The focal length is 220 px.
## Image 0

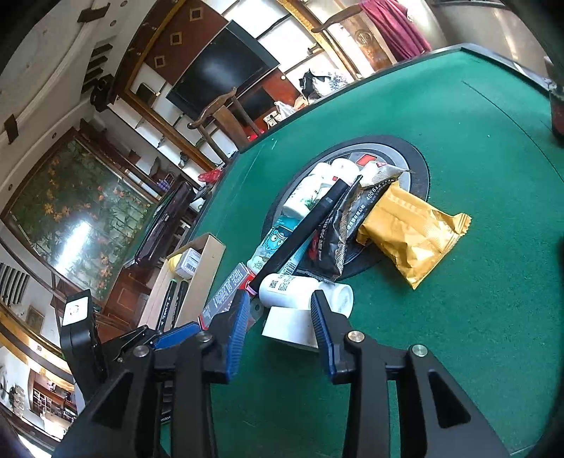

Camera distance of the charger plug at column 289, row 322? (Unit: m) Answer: Around 0.136m.
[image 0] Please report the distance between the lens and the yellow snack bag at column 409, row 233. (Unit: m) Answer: Around 0.134m.
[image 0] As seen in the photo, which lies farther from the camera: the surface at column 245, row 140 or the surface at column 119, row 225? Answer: The surface at column 119, row 225.
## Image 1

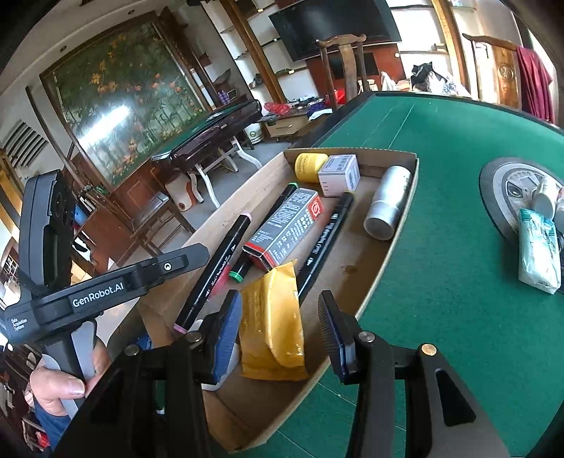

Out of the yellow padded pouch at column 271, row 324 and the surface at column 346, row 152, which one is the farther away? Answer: The surface at column 346, row 152.
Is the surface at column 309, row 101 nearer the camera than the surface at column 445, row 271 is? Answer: Nope.
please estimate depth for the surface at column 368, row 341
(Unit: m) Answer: Around 0.071m.
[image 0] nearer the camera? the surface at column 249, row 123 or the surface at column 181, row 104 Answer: The surface at column 249, row 123.
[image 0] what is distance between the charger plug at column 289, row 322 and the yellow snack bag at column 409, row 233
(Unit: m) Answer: Around 0.103m.
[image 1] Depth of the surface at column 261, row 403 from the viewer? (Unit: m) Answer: Around 0.130m.
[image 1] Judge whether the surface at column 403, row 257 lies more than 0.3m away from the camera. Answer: Nope.
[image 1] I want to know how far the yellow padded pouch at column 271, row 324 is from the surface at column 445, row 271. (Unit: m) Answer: Around 0.145m.
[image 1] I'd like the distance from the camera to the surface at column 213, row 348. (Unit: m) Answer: Around 0.072m.
